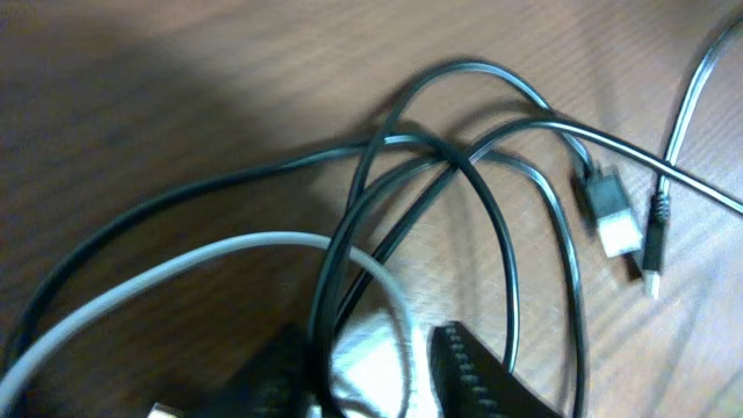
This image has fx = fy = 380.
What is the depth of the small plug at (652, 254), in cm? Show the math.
Physical size ≈ 4.5 cm
Endpoints: (647, 295), (661, 193)
Size in pixels = √((661 - 647)² + (295 - 193)²) = 103 px
Depth = focal length × physical size / size in pixels = 380 × 4.5 / 103 = 16.6 cm
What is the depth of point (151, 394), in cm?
8.9
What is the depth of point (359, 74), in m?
0.109
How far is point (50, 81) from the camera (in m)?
0.081
